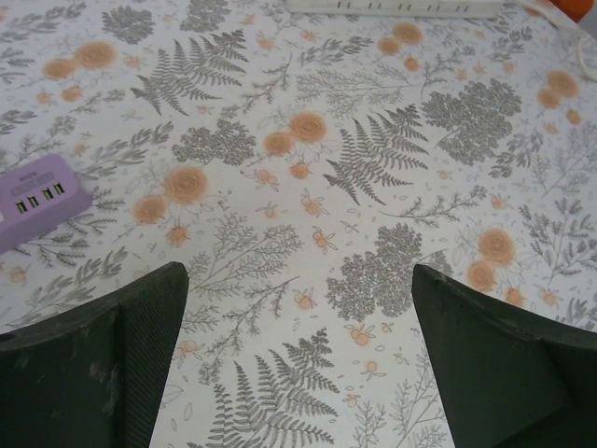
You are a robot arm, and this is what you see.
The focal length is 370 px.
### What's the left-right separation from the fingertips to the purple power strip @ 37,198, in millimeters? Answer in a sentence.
Taken left-right from the claw, the purple power strip @ 37,198 is located 220 millimeters to the left.

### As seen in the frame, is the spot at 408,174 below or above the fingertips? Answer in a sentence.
The spot at 408,174 appears above the fingertips in the frame.

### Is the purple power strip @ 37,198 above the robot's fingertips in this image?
Yes.

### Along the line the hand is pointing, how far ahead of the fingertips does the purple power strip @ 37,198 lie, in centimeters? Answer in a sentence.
The forward offset of the purple power strip @ 37,198 from the gripper's fingertips along the approach axis is 12.9 centimeters.

